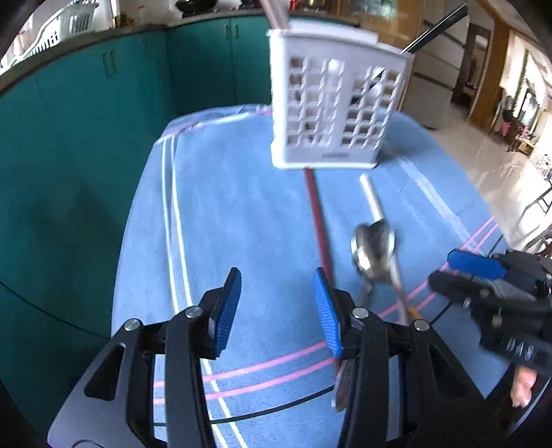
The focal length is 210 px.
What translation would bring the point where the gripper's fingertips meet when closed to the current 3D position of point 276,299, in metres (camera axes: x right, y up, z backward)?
(0.001, -0.027, -0.026)

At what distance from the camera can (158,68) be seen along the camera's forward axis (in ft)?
2.805

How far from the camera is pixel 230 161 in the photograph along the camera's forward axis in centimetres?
25.8

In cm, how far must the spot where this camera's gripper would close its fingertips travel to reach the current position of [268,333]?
5.0

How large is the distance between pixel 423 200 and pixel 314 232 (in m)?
0.162

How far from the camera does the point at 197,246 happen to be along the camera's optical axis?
0.184 metres

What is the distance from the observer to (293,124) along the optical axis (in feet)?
0.676

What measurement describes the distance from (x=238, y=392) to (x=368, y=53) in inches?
11.59

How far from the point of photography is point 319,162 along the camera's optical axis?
24.8cm

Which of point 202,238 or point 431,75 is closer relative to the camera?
point 202,238

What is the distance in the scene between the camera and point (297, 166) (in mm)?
249

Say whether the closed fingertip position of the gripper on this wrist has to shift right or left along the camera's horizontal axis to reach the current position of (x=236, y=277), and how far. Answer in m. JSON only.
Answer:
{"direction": "left", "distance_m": 0.021}

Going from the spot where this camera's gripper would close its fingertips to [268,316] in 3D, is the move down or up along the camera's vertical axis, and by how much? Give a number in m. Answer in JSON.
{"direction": "down", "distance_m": 0.038}

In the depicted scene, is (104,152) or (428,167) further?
(104,152)

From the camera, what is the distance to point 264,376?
118 mm

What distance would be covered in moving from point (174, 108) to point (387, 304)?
5.098 ft

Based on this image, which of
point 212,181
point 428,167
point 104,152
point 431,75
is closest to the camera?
point 212,181

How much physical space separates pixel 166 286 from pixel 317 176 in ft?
0.651

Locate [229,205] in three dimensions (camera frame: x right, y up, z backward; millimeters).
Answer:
(-47, 14, -214)

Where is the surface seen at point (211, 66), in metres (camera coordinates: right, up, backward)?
(-0.431, 1.020, -1.100)

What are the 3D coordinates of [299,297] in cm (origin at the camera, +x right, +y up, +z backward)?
(1.9, -6.1, -15.8)

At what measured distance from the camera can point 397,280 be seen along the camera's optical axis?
16.2 cm

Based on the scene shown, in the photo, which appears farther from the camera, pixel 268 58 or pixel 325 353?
pixel 268 58

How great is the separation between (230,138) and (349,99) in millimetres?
177

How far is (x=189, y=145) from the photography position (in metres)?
0.277

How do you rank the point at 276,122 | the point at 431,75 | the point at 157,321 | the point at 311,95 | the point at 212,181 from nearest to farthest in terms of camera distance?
the point at 157,321 → the point at 311,95 → the point at 276,122 → the point at 212,181 → the point at 431,75

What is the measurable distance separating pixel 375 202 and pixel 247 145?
182mm
